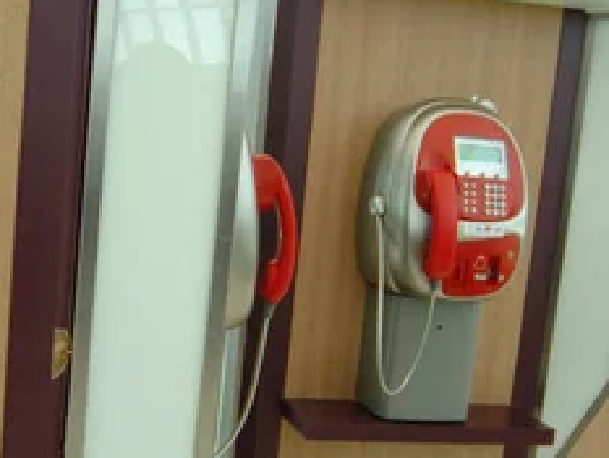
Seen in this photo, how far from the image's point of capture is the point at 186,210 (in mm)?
1291

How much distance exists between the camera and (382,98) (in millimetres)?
2293

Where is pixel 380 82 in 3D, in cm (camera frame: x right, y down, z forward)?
(19, -39, 228)

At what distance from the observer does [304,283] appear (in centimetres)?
228

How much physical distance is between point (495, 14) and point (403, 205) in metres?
0.64

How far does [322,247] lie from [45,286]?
128cm

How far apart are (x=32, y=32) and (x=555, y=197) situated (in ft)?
5.96

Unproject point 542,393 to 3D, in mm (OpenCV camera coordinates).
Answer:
(657, 472, 2572)

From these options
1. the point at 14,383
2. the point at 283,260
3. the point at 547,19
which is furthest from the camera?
the point at 547,19

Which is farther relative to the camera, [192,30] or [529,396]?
[529,396]

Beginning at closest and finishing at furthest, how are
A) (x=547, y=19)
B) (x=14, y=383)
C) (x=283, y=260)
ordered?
(x=14, y=383) → (x=283, y=260) → (x=547, y=19)

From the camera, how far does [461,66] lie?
2366 millimetres

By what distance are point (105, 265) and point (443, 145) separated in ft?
3.66

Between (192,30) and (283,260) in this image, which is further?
(283,260)

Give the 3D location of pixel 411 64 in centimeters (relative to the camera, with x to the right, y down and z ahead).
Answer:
(27, -44, 231)

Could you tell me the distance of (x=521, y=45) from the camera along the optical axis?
242 cm

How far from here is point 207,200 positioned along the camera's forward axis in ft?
4.26

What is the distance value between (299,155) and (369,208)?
0.74 ft

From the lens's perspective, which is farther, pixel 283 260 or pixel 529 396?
pixel 529 396

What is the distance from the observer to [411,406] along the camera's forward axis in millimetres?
2245

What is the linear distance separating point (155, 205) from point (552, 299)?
1591 millimetres

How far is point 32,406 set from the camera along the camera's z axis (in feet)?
3.59

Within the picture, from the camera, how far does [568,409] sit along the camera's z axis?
2.66 metres
